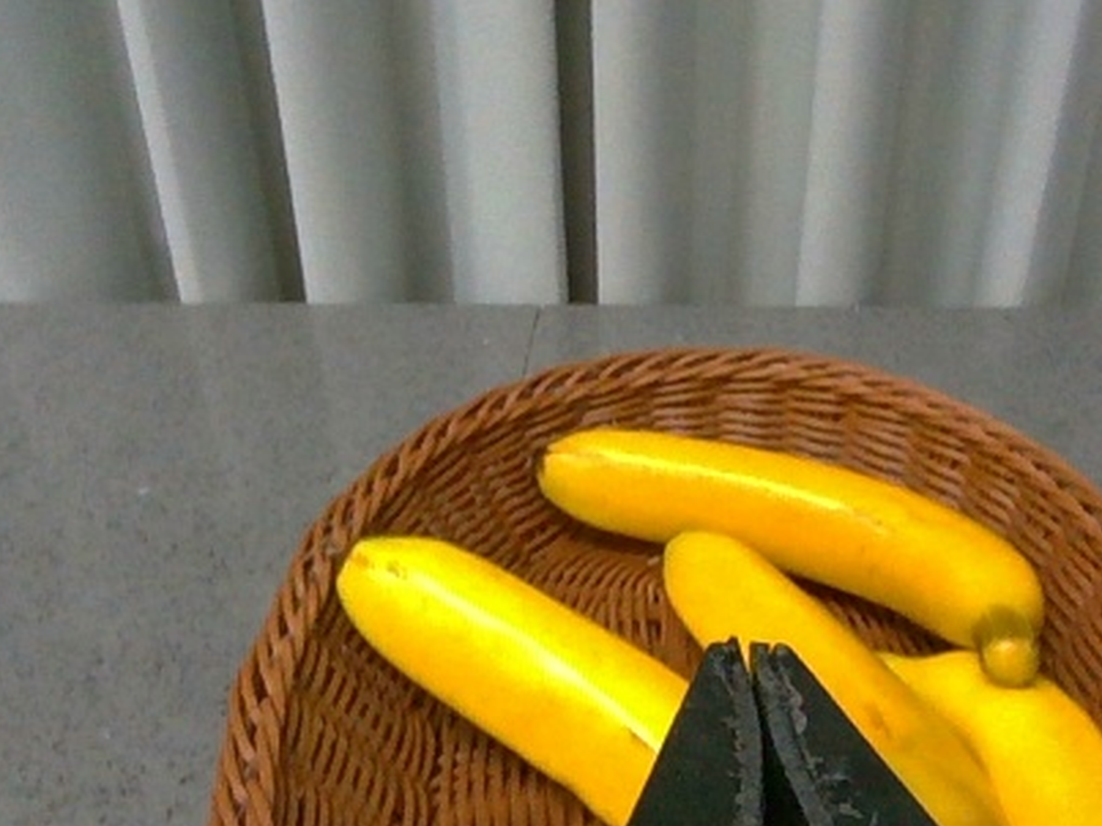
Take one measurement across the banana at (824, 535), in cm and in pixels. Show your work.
True span: about 17.3 cm
Endpoints: (564, 435), (1041, 619)
Apparent span = sqrt((1041 - 564)^2 + (619 - 435)^2) = 511 px
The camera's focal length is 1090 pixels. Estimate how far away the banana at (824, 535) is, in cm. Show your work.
Depth = focal length * true span / apparent span = 1090 * 17.3 / 511 = 36.9 cm
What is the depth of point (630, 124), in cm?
58.9
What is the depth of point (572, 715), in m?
0.29
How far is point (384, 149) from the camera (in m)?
0.61
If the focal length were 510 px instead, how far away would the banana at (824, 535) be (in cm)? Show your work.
Depth = focal length * true span / apparent span = 510 * 17.3 / 511 = 17.3 cm
